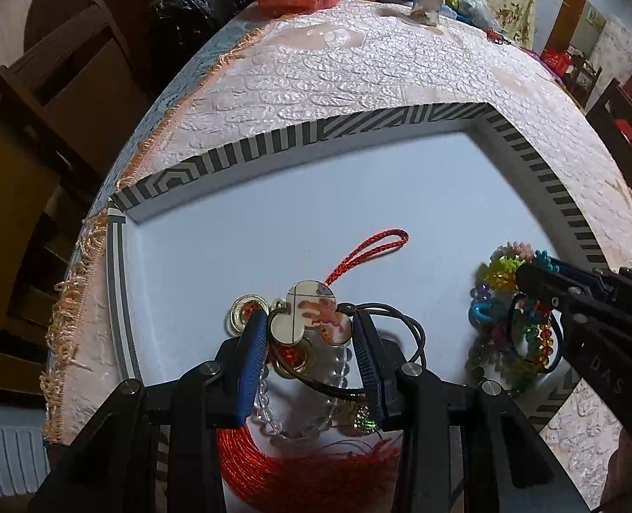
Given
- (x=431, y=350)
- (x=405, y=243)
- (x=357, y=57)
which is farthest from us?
(x=357, y=57)

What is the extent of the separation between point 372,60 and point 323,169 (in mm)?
233

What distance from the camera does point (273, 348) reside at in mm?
131

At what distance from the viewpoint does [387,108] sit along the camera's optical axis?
17.5cm

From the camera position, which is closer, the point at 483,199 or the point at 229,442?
the point at 229,442

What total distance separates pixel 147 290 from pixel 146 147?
143mm

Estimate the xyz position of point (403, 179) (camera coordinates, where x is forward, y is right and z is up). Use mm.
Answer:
(193, 66, 58)

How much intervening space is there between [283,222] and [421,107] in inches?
5.67

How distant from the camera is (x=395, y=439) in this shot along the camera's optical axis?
0.392ft

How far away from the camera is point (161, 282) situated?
15.2 centimetres

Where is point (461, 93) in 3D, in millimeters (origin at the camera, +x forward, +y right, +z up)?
(274, 192, 211)

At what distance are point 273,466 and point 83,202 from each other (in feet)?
2.17

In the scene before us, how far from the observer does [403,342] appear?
5.67 inches

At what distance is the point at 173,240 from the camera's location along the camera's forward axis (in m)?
0.16

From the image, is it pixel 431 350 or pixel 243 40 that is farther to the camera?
pixel 243 40

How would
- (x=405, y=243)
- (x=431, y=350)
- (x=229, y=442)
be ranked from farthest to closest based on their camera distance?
(x=405, y=243)
(x=431, y=350)
(x=229, y=442)

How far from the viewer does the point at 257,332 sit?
10.1 cm

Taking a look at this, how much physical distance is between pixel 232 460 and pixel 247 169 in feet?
0.58

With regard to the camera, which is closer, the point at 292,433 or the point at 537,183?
the point at 292,433

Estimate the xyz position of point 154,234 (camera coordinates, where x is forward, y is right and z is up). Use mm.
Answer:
(165, -111, 15)

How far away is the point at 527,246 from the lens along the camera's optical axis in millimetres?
137

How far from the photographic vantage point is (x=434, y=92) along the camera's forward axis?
265 mm

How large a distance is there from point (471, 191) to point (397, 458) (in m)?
0.20
